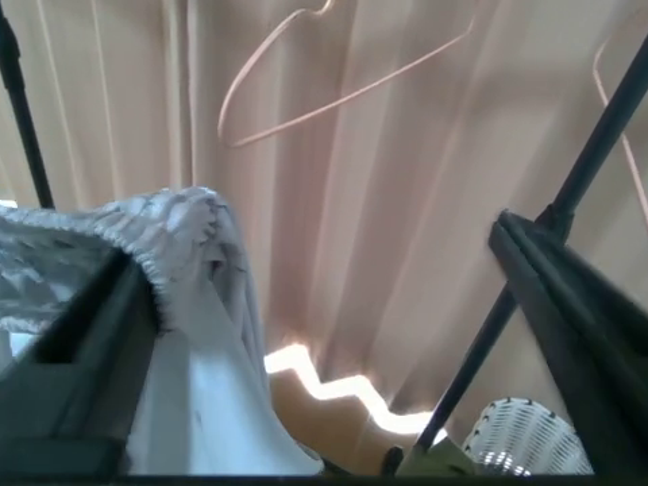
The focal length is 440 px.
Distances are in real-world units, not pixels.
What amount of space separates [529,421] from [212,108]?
77.1 centimetres

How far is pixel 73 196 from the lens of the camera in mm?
1099

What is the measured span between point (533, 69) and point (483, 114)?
0.088m

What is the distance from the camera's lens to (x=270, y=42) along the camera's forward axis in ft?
2.391

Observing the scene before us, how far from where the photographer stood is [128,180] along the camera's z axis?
1013 mm

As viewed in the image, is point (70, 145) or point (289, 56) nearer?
point (289, 56)

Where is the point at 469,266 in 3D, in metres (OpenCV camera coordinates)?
(0.277, 0.045, 0.853)

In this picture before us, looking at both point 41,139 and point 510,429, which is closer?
point 510,429

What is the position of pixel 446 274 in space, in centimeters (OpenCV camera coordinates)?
(24.1, 6.3, 88.0)

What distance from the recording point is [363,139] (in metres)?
0.779

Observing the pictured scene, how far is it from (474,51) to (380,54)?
5.47 inches

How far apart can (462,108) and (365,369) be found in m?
0.680

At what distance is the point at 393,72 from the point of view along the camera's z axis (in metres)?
0.697

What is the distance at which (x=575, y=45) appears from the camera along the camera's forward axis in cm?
60.2

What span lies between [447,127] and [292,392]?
2.366 ft

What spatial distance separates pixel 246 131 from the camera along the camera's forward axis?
846 mm

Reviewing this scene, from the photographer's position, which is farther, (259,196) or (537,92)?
(259,196)

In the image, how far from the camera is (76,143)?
0.985 meters

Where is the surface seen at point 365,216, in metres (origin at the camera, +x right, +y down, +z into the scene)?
(0.080, -0.051, 0.867)

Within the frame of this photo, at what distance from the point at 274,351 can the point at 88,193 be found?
2.057ft

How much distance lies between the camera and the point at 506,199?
29.68 inches
